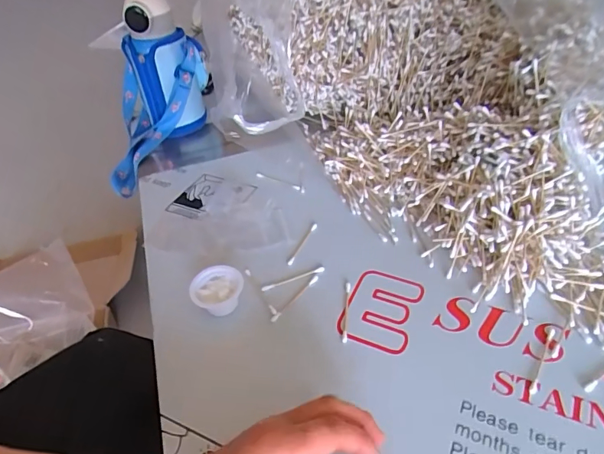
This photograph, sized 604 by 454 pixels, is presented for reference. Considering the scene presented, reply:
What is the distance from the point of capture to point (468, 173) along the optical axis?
491 mm

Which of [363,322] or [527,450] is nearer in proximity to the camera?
[527,450]

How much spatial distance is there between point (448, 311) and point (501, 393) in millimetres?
89

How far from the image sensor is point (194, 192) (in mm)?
616

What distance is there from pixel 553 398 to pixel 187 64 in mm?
652

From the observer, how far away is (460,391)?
0.378 meters

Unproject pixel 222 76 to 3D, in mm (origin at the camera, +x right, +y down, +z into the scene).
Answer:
(-127, -240, 702)

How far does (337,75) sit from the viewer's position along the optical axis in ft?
2.096

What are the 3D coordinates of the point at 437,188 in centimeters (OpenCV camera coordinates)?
(15.7, -4.5, 51.1)

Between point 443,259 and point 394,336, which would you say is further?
point 443,259

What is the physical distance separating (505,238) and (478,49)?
0.318 m

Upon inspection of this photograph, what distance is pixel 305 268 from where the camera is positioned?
495 mm

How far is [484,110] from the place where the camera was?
519 mm

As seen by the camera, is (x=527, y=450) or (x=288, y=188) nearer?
(x=527, y=450)

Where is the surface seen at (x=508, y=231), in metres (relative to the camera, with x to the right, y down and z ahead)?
(0.206, 0.004, 0.440)

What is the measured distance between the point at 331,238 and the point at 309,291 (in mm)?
86

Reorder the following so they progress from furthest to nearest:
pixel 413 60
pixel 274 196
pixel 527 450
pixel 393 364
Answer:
pixel 413 60, pixel 274 196, pixel 393 364, pixel 527 450

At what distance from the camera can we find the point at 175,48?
67.2 centimetres

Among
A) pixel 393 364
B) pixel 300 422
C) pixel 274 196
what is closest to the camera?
pixel 300 422

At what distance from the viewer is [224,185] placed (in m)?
0.622

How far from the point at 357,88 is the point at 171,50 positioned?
0.937 feet

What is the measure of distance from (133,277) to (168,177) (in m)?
0.648

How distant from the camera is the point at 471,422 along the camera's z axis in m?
0.360
